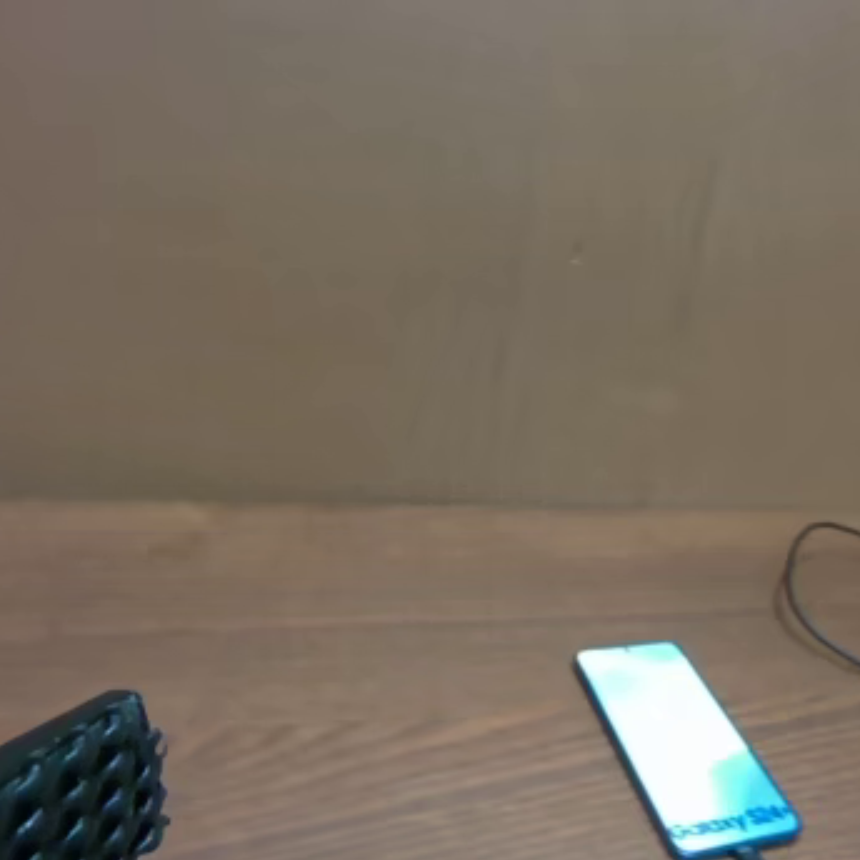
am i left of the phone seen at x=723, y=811 Yes.
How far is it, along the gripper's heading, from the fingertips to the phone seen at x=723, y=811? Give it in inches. About 8.9 in.
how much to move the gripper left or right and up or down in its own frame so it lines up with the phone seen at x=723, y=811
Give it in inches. 3.6 in right, 11.1 in down.
